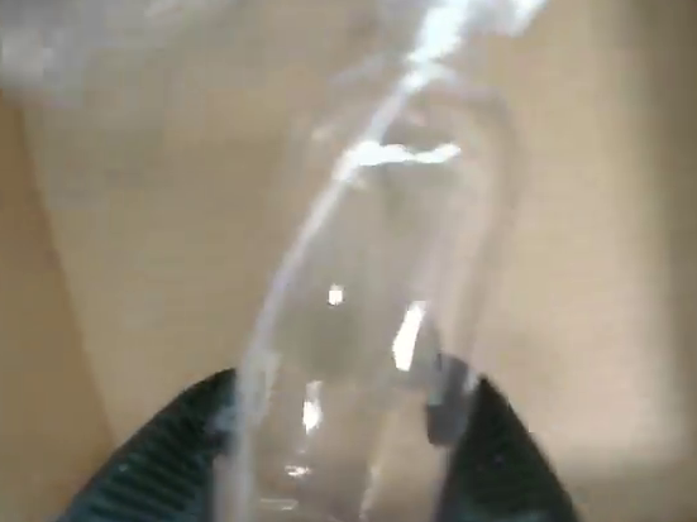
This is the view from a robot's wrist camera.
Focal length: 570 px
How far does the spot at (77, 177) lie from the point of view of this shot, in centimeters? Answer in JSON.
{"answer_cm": 14.9}
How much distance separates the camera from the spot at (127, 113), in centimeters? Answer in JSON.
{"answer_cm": 14.5}
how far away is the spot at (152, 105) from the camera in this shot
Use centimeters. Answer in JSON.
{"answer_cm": 14.3}
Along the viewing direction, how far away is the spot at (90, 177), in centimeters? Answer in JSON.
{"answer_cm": 14.9}
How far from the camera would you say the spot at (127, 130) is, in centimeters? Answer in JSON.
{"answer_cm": 14.5}
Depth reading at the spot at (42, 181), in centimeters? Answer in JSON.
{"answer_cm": 15.2}
